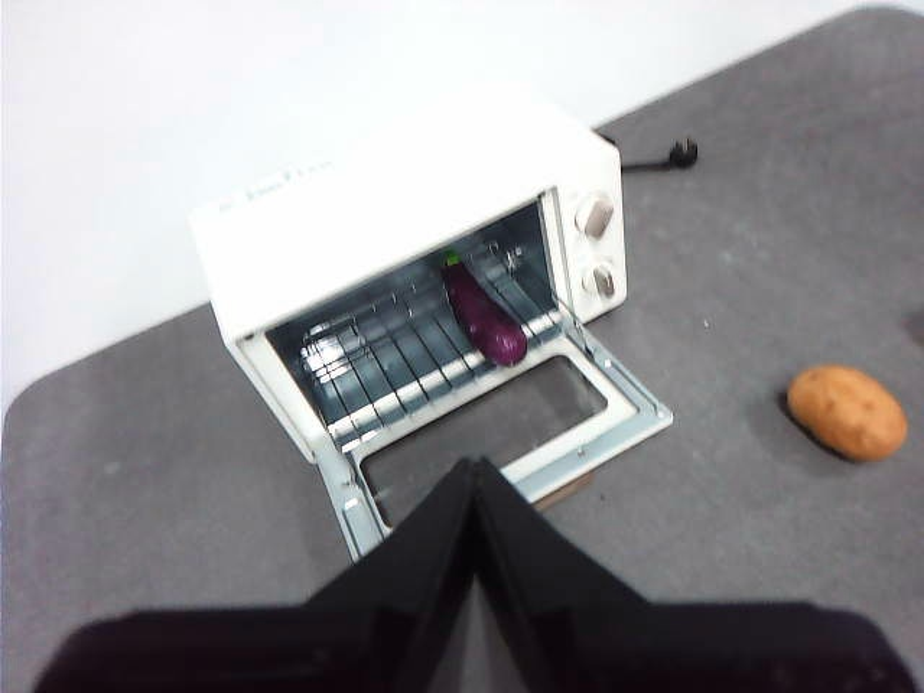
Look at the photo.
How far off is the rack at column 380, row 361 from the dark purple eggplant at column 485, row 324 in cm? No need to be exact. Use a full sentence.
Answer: The actual distance between the dark purple eggplant at column 485, row 324 and the rack at column 380, row 361 is close to 16 cm.
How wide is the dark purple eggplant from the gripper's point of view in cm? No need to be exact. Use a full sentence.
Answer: The estimated width of the dark purple eggplant is 4 cm.
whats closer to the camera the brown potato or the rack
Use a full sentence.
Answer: Of the brown potato and the rack, the one in front from the camera's view is the brown potato.
